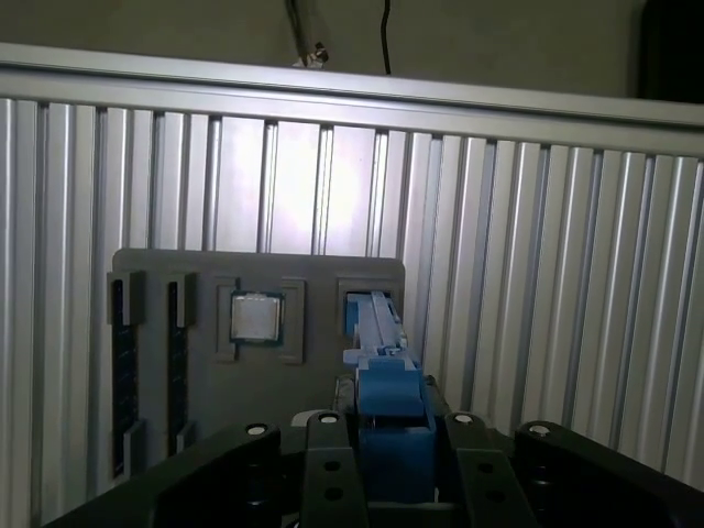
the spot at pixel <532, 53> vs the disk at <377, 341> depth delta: 36.2 in
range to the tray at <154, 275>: 11.6 in
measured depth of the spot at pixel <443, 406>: 5.3 in
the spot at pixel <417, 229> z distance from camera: 12.3 in
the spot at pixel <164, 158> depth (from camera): 11.9 in
